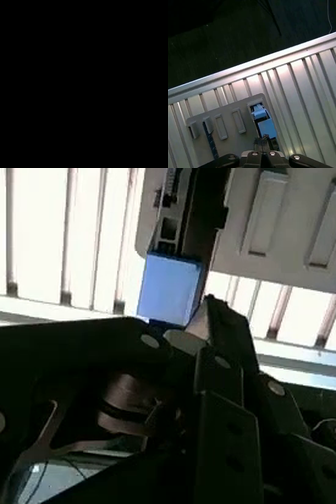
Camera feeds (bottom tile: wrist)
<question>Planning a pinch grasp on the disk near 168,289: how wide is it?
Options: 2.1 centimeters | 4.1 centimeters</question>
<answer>2.1 centimeters</answer>
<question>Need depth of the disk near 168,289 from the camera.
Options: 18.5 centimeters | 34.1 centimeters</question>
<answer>18.5 centimeters</answer>
